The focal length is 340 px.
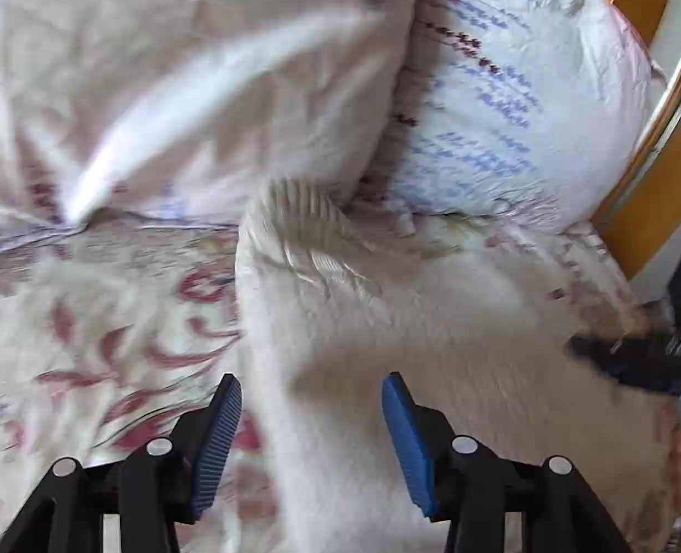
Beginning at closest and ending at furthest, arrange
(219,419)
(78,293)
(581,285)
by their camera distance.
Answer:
(219,419) < (78,293) < (581,285)

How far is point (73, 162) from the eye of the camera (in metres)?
0.14

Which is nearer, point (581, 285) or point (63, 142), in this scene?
point (63, 142)

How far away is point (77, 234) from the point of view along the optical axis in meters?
0.19

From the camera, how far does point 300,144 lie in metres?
0.20

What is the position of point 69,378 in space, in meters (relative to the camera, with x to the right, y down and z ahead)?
(-0.143, 0.052, 0.131)

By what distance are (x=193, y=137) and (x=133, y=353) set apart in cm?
12.4

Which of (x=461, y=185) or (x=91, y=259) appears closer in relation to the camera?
(x=91, y=259)

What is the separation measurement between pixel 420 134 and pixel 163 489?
0.29 m

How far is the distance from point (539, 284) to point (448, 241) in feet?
0.41

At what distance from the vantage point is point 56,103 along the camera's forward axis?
0.11 m

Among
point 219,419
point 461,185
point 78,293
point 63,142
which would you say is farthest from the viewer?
point 461,185

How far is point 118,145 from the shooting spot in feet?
0.50

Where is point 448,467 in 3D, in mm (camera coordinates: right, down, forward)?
(27, 46, 70)

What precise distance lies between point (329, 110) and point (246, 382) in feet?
0.55

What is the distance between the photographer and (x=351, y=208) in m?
0.27

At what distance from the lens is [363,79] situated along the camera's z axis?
7.61 inches

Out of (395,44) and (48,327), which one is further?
(395,44)

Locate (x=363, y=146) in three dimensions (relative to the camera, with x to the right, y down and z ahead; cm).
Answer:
(1.8, -9.4, 23.5)

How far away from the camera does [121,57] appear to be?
118mm

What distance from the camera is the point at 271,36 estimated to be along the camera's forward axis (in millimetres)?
148

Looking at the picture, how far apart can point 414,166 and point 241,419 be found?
0.25m

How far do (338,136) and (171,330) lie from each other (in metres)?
0.16
